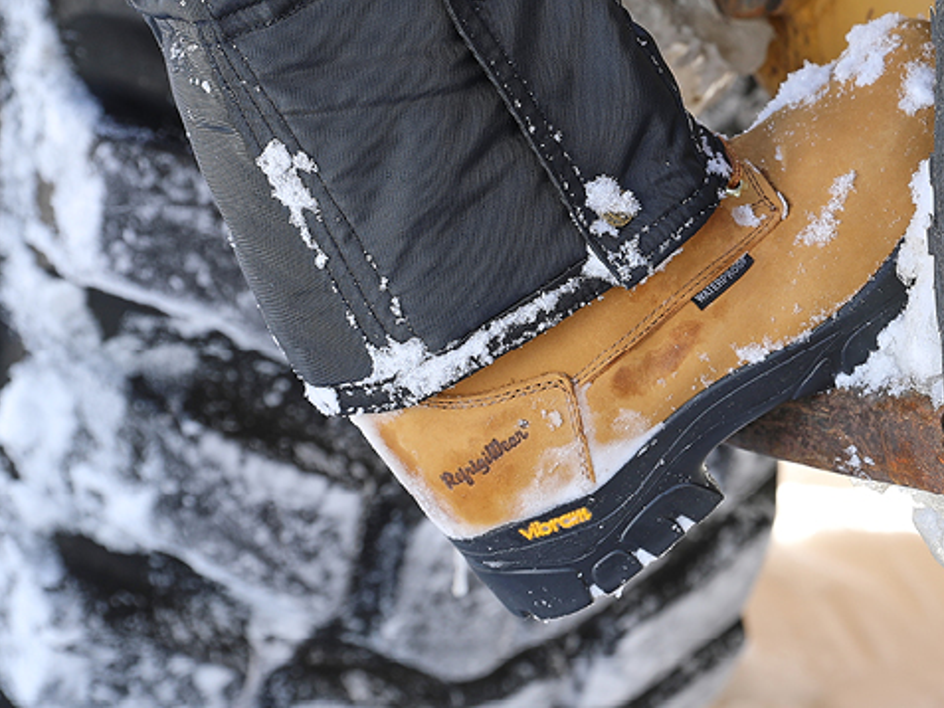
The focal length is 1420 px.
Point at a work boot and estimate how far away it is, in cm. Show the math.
Pixel: (681, 347)
Edge pixels: (468, 554), (931, 97)
Size in the image = sqrt((931 - 468)^2 + (554 - 97)^2) = 651 px
Actual size ≈ 26.7 cm
Depth = focal length * actual size / size in the image = 1420 * 26.7 / 651 = 58.2 cm
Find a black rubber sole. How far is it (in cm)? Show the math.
Pixel: (667, 471)
Edge pixels: (501, 602), (901, 285)
Size in the image = sqrt((901 - 501)^2 + (602 - 285)^2) = 510 px
Actual size ≈ 21.4 cm
Depth = focal length * actual size / size in the image = 1420 * 21.4 / 510 = 59.6 cm
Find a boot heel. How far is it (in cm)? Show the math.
Pixel: (590, 542)
Edge pixels: (487, 586), (719, 489)
Size in the image = sqrt((719 - 487)^2 + (586 - 489)^2) = 251 px
Actual size ≈ 10.6 cm
Depth = focal length * actual size / size in the image = 1420 * 10.6 / 251 = 60.0 cm
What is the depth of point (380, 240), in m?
0.530
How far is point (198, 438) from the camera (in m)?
0.695
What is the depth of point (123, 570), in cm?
71.4
